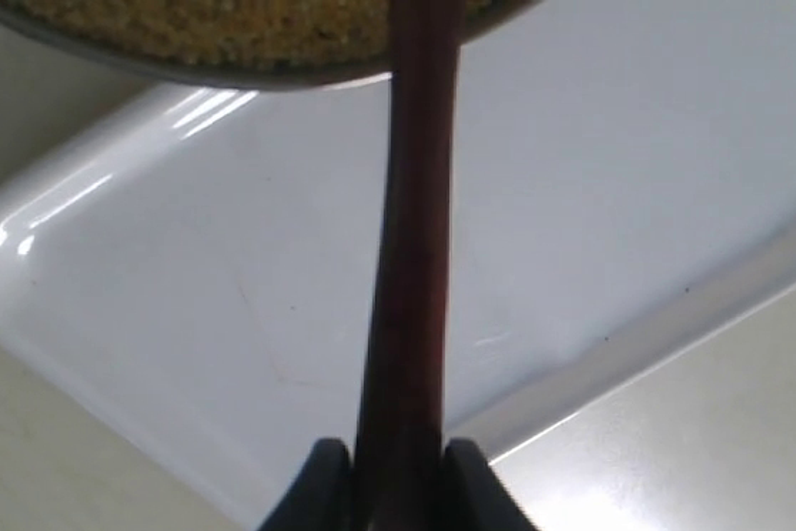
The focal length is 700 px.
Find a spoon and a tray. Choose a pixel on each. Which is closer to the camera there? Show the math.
Spoon: pixel (401, 417), depth ≈ 10.6 cm
Tray: pixel (176, 267), depth ≈ 20.2 cm
Comparison: 10.6 < 20.2
Answer: spoon
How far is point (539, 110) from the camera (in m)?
0.210
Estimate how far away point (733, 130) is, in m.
0.238
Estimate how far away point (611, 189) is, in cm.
23.6
